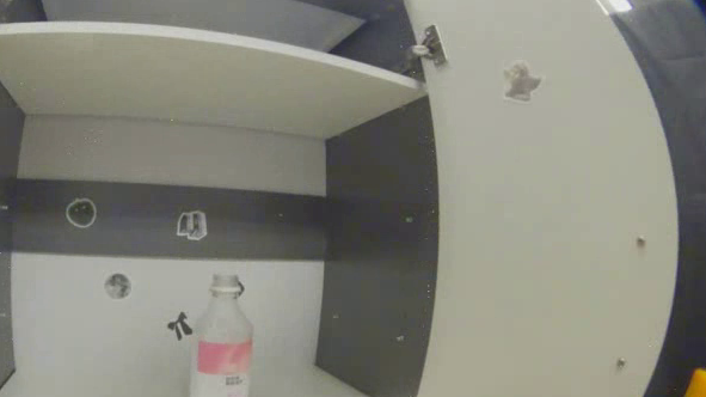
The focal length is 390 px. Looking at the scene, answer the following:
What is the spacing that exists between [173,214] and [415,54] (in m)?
0.455

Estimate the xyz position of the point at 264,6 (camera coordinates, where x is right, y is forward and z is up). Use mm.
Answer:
(-101, 515, 336)

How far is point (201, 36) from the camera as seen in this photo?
0.333 meters

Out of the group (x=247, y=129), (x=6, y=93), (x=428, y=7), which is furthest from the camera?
(x=247, y=129)

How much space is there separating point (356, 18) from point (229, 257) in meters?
0.493

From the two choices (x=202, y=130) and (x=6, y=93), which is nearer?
(x=6, y=93)

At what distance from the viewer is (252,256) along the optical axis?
1.973 feet

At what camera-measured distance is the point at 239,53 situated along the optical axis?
371mm

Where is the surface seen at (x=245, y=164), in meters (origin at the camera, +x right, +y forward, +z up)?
(-0.175, 0.613, 0.065)

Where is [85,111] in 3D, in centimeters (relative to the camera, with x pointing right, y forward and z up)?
(-38.7, 46.3, 16.6)

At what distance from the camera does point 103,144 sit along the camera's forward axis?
0.497 metres

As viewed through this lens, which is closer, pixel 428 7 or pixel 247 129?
pixel 428 7

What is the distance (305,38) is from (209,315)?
0.534m

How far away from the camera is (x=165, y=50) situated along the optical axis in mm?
339

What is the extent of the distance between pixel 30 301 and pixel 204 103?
1.449 feet

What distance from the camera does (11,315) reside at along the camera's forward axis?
1.199 ft

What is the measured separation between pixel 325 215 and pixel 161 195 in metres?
0.287

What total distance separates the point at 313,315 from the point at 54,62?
0.595 meters

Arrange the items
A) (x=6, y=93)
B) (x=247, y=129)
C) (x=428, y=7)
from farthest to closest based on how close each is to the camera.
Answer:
(x=247, y=129) → (x=428, y=7) → (x=6, y=93)

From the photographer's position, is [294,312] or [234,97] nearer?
[234,97]

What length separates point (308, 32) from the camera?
0.604 m

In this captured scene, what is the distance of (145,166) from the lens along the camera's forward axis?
527mm

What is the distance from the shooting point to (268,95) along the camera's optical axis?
19.34 inches
